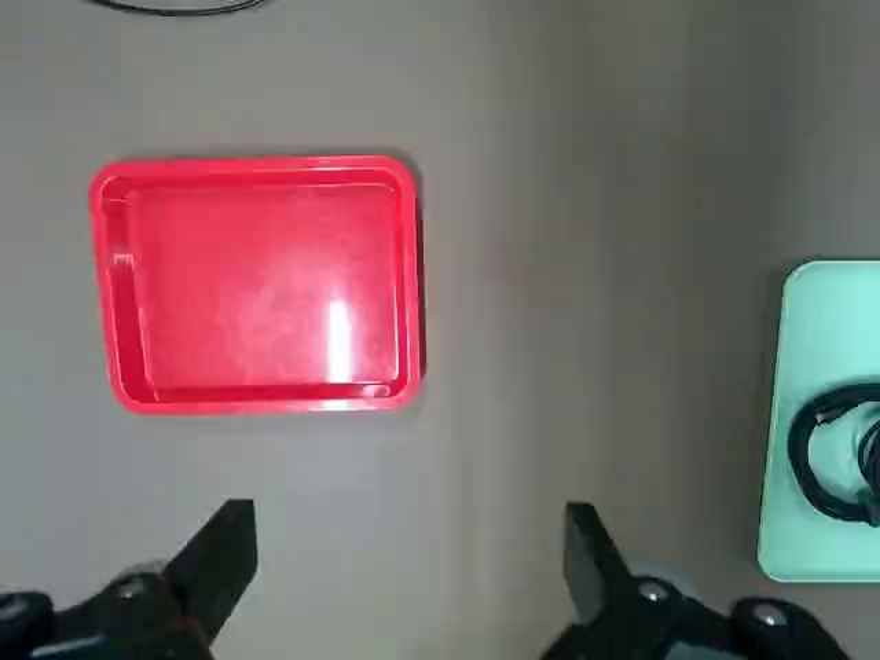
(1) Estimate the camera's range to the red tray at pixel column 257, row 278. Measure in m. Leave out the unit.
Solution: 0.589
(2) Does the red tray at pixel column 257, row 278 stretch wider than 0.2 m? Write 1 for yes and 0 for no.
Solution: 1
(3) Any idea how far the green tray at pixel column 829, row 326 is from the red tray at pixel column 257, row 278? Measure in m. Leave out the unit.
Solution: 0.644
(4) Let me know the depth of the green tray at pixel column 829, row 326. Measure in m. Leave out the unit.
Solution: 0.598
